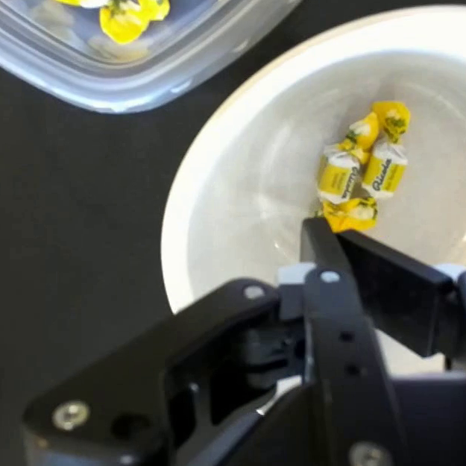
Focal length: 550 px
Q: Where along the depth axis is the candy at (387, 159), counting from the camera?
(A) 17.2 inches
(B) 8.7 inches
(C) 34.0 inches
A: (B) 8.7 inches
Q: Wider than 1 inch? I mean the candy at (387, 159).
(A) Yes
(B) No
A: (B) No
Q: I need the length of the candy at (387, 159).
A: 0.9 inches
